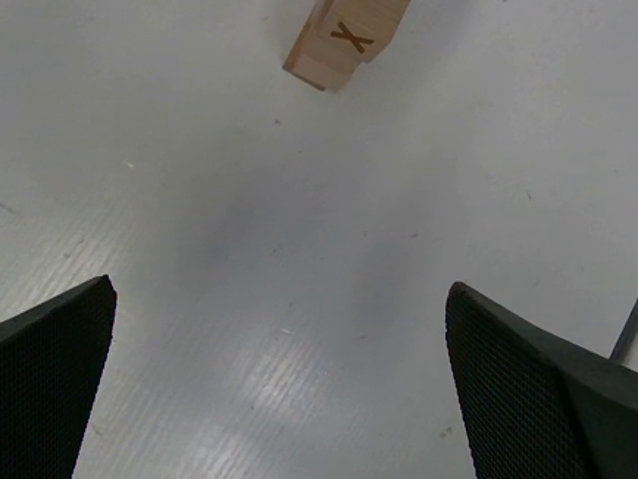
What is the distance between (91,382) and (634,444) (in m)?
0.113

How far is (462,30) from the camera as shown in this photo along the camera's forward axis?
0.384m

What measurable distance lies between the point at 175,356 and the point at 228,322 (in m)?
0.036

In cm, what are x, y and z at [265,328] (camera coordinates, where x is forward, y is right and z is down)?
(34.4, -3.2, 5.3)

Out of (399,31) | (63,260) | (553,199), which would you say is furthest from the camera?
(553,199)

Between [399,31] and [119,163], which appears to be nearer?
[119,163]

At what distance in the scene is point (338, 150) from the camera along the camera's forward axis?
35.9 centimetres

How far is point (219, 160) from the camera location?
0.340 m

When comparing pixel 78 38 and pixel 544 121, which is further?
pixel 544 121

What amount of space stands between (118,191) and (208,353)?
4.19 inches

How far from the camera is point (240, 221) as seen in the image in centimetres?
34.2

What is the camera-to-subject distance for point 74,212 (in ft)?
1.042

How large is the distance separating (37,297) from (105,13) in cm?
16.6

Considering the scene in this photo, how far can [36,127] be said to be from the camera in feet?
1.028

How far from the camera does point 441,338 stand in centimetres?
37.3

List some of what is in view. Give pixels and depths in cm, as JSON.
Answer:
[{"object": "blocks", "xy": [363, 12], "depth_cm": 25.5}]

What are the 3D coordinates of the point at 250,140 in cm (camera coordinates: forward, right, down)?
(34.5, -4.1, -6.0)

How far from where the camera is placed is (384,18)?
0.845 ft
